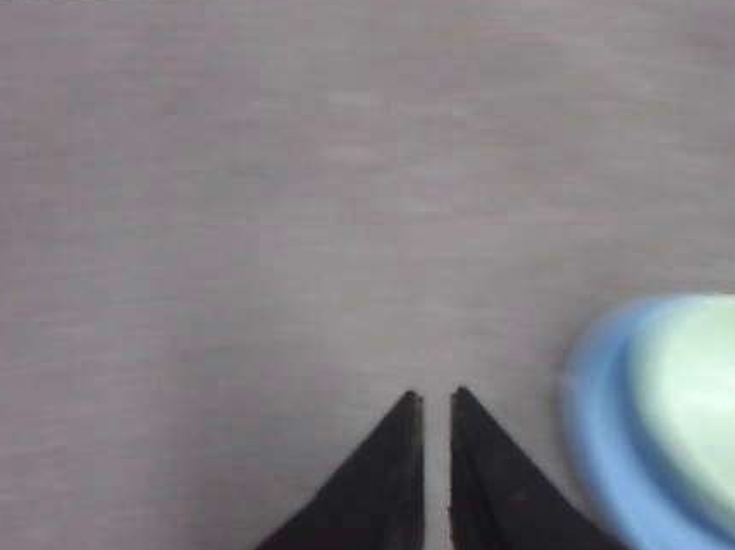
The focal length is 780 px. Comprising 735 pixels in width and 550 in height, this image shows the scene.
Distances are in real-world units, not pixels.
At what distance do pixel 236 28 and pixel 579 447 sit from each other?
0.480 meters

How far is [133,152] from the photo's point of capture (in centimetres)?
56.8

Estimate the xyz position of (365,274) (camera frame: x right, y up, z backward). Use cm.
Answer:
(-0.1, 0.1, -49.1)

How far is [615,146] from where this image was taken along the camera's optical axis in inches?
23.69

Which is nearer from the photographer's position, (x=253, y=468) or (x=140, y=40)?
(x=253, y=468)

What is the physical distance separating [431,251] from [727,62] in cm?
40.5

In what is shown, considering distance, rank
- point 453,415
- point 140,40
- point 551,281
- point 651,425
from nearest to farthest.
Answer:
point 453,415
point 651,425
point 551,281
point 140,40

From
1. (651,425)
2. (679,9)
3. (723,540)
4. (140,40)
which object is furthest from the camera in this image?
(679,9)

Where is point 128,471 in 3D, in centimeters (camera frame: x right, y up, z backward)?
(-11.3, -9.3, -39.3)

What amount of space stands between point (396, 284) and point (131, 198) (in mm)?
188

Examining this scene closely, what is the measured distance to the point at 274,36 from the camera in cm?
69.0

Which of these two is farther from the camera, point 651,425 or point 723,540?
point 651,425

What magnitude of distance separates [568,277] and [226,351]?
217 millimetres

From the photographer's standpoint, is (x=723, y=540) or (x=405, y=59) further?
(x=405, y=59)

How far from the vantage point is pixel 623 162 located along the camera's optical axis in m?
0.587

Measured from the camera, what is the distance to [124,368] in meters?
0.436

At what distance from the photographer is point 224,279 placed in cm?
48.4

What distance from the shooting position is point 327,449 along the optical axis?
0.404m

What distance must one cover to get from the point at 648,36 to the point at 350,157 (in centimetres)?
35.9

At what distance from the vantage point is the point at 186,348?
447mm

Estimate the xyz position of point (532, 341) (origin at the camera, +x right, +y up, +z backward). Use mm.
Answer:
(98, -39, -458)

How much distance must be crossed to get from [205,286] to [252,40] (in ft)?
0.962

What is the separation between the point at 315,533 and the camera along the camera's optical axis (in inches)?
3.31
